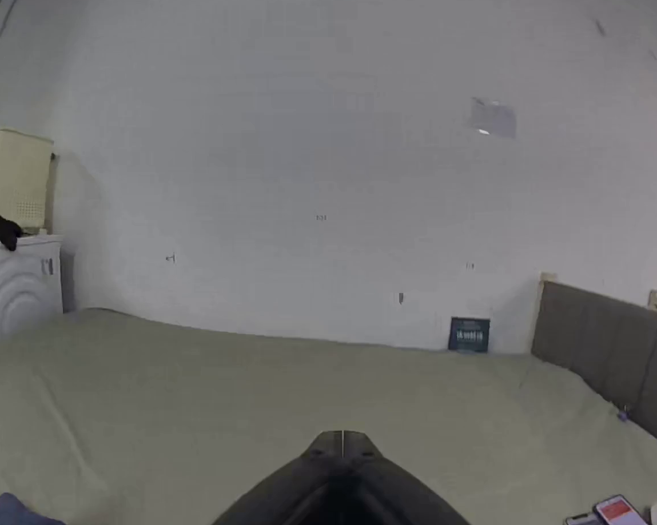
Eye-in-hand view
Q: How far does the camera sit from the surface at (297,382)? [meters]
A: About 0.824 meters.
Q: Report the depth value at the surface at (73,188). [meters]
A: It's about 1.328 meters away.
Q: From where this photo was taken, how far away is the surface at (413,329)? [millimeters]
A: That's 1253 millimeters.
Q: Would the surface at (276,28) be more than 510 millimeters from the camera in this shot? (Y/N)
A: Y
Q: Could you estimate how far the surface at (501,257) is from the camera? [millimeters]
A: Around 1219 millimeters.
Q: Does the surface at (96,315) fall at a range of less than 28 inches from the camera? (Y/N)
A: N
